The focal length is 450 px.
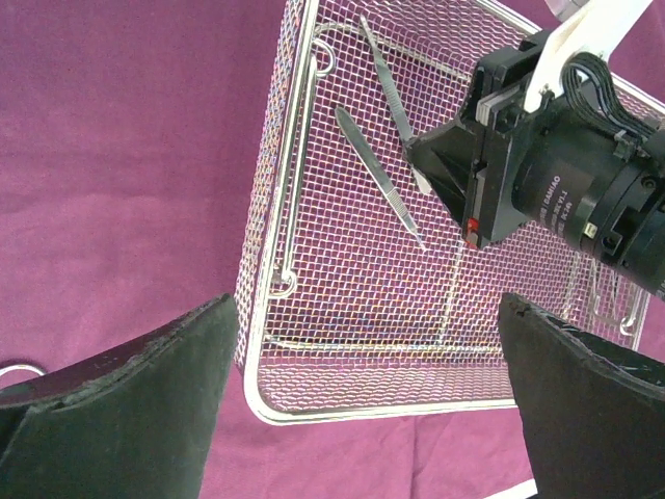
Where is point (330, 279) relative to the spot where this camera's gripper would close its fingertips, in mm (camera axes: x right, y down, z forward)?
(-12, 2, 155)

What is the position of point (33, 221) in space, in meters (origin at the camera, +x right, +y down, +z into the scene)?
(-0.147, -0.014, 0.233)

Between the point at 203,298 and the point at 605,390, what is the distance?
233 millimetres

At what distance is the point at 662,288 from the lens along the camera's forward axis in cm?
16.3

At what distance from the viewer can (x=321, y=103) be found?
0.927 feet

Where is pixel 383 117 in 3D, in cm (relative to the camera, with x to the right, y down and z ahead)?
(3.6, -9.0, 30.2)

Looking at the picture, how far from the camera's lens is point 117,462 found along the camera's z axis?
8.3 cm

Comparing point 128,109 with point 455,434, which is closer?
point 128,109

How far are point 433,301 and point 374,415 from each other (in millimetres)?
119

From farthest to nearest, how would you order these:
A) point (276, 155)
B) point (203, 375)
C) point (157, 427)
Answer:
point (276, 155), point (203, 375), point (157, 427)

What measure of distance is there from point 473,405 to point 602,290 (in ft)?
0.710

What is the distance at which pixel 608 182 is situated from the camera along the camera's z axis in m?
0.170

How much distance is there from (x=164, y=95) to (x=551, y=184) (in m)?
0.203

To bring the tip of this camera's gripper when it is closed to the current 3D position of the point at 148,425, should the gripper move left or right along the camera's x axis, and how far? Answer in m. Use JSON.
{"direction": "left", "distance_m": 0.049}

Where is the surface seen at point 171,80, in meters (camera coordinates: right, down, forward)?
(-0.086, -0.091, 0.249)

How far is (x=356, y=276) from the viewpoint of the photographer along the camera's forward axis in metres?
0.312

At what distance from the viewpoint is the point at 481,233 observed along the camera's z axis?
0.230 m

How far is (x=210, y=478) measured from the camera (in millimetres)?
292

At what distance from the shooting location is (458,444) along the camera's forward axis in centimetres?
38.4

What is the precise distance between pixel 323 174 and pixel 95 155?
12.7 centimetres

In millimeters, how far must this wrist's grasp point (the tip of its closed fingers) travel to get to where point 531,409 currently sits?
59

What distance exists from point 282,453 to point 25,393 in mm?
264

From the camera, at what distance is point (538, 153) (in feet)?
0.622

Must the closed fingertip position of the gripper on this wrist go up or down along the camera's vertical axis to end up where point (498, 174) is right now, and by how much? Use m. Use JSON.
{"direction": "up", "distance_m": 0.053}

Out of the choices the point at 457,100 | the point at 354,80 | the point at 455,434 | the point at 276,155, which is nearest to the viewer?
the point at 276,155

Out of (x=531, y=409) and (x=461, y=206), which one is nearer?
(x=531, y=409)

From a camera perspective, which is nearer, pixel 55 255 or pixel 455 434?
pixel 55 255
